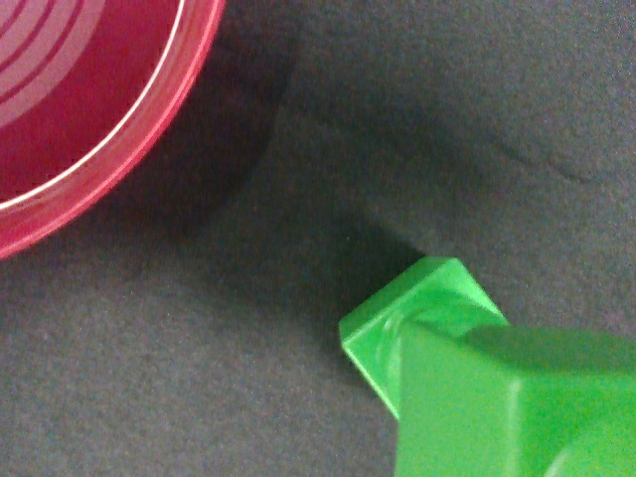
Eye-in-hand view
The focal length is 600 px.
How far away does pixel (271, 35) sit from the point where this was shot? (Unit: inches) 6
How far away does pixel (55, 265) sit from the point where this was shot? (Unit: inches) 7
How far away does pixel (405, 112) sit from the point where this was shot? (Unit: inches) 6
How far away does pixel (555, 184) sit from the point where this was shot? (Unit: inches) 6
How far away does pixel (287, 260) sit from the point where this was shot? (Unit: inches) 6
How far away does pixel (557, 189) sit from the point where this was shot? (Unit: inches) 6
